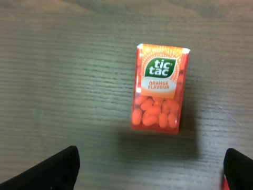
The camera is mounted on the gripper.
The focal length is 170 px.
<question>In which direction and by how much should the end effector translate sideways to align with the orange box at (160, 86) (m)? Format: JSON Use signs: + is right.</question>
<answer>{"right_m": 0.006}</answer>
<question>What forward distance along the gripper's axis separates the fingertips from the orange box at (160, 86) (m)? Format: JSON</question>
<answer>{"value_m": 0.045}</answer>
